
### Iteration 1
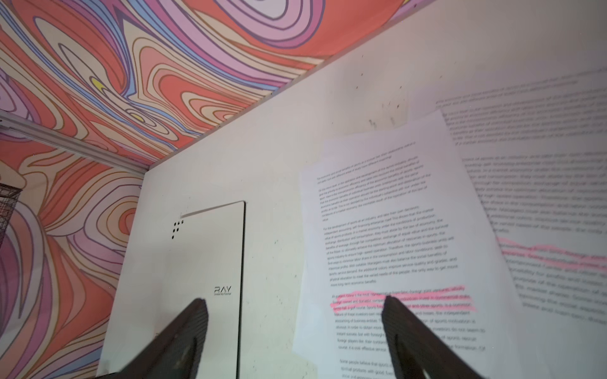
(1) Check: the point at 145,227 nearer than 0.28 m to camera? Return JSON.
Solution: {"result": false}
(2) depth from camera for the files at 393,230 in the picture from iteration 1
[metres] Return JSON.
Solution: {"result_m": 0.257}

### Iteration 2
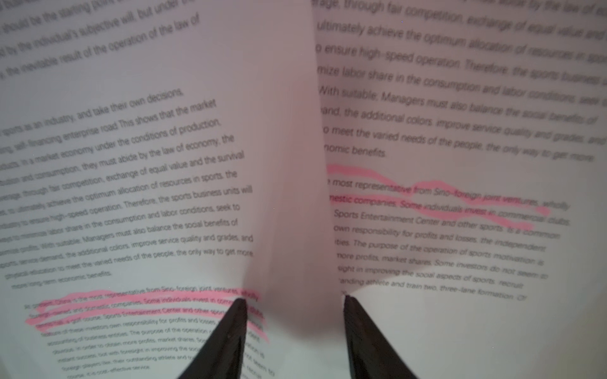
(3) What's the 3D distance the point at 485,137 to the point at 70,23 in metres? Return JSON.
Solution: {"result_m": 0.155}
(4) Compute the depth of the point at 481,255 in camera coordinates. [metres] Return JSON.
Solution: {"result_m": 0.093}
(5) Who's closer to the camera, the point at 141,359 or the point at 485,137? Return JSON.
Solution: {"result": "point at 485,137"}
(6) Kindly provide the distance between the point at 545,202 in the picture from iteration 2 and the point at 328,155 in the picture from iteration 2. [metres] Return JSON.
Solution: {"result_m": 0.090}
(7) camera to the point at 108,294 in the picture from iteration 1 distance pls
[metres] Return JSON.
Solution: {"result_m": 0.681}
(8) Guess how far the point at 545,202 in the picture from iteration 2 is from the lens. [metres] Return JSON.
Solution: {"result_m": 0.086}
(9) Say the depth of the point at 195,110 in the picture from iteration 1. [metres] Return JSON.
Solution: {"result_m": 0.568}
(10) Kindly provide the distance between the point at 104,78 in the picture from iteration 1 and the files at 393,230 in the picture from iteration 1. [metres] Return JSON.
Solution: {"result_m": 0.662}
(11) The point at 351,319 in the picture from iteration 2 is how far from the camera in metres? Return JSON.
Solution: {"result_m": 0.081}
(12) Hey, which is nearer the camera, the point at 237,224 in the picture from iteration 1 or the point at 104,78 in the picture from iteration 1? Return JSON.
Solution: {"result": "point at 237,224 in the picture from iteration 1"}
